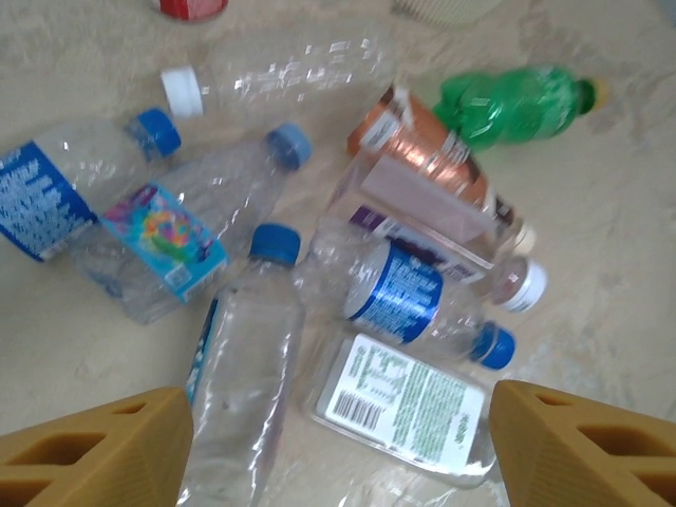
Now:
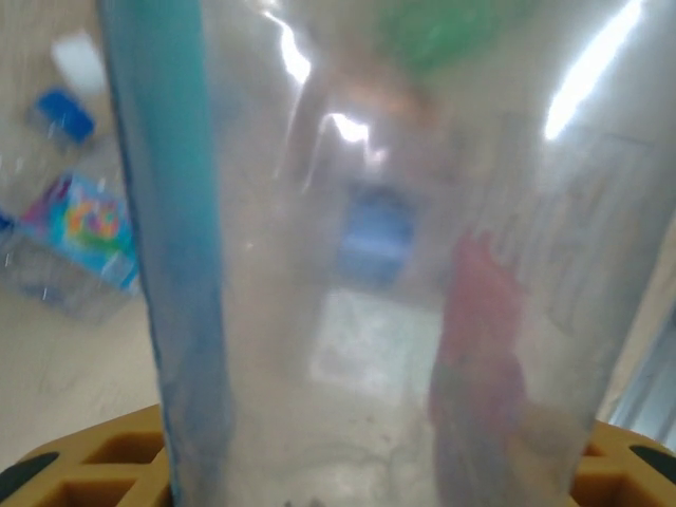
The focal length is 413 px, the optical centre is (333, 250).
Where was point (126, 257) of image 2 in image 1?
[187, 269]
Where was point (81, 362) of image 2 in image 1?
[121, 354]
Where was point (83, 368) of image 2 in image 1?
[121, 359]
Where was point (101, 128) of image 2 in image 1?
[185, 146]
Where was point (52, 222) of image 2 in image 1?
[132, 223]
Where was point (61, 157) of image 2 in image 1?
[148, 167]
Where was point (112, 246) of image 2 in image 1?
[179, 257]
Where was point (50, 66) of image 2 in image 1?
[154, 85]
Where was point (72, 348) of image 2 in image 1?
[116, 338]
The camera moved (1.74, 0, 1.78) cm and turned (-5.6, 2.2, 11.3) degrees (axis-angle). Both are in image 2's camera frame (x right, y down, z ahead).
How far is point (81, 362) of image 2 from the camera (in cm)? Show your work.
Same point in image 1: (121, 354)
Lens distortion: small
Corrected for the turn = (121, 354) rotated by (5.6, -2.2, -11.3) degrees = (127, 354)
Parallax in x = 127 - 81 = 46 px
Pixels from centre = 127 - 333 = -206 px
Depth = (focal length · move right - pixels from centre · move ahead) / parallax = (413 · 1.74 - (-206) · 1.78) / 46 = (718.62 - (-366.68)) / 46 = 1085.3 / 46 = 23.6 cm
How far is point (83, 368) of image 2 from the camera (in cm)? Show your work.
Same point in image 1: (121, 359)
Lens distortion: small
Corrected for the turn = (121, 359) rotated by (5.6, -2.2, -11.3) degrees = (128, 359)
Parallax in x = 128 - 83 = 45 px
Pixels from centre = 128 - 333 = -205 px
Depth = (focal length · move right - pixels from centre · move ahead) / parallax = (413 · 1.74 - (-205) · 1.78) / 45 = (718.62 - (-364.9)) / 45 = 1083.52 / 45 = 24.1 cm
